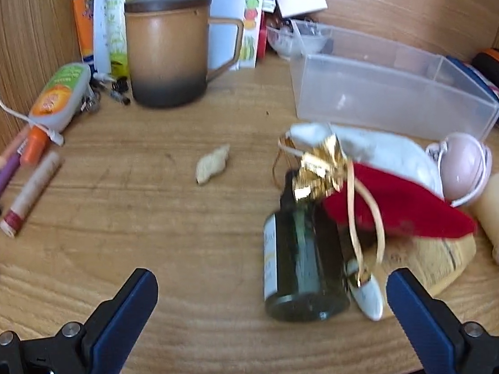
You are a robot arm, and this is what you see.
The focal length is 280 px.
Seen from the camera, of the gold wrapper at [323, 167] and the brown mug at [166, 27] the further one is the brown mug.
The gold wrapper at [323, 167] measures 0.027 m across.
